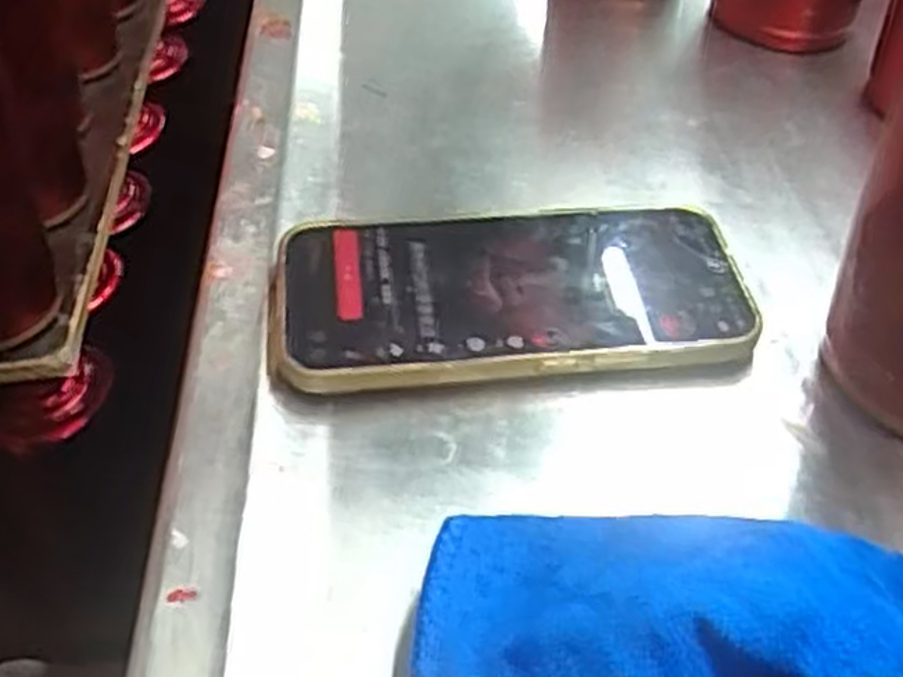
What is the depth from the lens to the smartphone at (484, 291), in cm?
35.1
